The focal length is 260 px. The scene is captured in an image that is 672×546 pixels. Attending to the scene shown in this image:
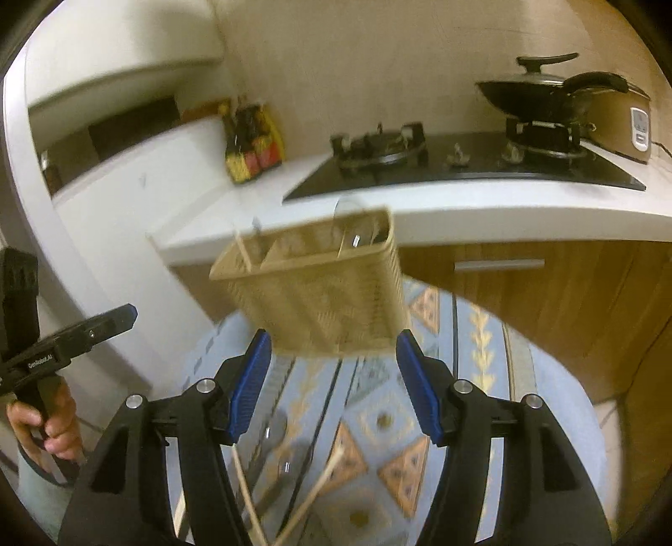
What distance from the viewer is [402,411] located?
0.217 m

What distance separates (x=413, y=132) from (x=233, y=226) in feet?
1.413

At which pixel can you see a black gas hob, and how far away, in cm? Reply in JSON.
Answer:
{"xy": [462, 168], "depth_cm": 34.3}

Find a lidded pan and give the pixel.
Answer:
(546, 97)

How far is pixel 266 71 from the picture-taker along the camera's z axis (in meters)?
0.679

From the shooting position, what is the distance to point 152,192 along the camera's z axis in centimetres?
49.2

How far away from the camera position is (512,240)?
27.2 cm

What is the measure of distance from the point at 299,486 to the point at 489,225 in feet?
1.157

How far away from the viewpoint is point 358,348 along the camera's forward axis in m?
0.275

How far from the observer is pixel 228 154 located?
0.669m

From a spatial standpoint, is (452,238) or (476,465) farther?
(452,238)

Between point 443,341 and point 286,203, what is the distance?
341 mm

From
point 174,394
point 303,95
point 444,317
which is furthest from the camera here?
point 303,95

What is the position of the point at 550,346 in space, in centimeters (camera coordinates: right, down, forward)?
(43.5, 14.7, 37.4)

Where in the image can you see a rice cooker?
(626,122)

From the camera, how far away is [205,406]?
63 millimetres

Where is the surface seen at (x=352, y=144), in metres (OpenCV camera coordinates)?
(0.039, -0.304, 0.552)

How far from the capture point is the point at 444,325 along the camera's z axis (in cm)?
27.7

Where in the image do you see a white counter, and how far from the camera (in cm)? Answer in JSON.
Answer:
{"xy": [504, 210], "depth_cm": 25.3}

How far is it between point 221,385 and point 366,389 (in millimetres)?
203

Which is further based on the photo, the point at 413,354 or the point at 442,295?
the point at 442,295
